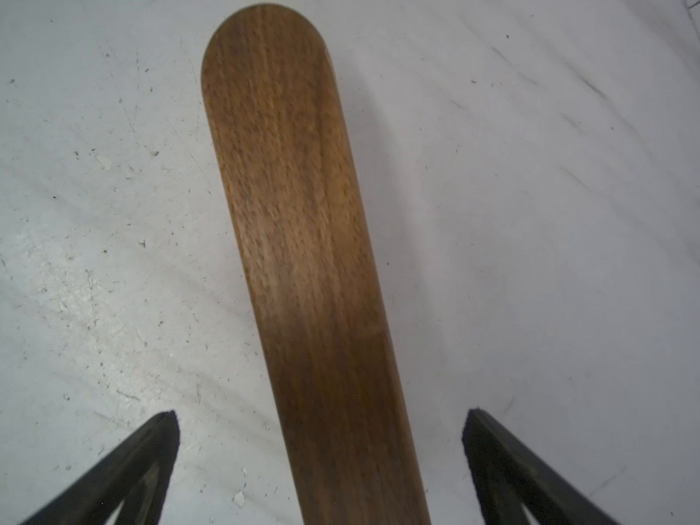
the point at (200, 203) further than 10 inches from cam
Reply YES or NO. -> NO.
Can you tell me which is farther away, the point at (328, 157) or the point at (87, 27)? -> The point at (87, 27).
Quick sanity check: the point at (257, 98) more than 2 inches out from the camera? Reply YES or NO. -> YES.
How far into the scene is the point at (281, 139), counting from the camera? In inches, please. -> 3.9 inches.
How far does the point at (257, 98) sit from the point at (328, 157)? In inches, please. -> 1.2 inches.
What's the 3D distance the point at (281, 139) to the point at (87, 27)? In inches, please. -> 5.9 inches.
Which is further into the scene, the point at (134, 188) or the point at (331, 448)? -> The point at (134, 188).
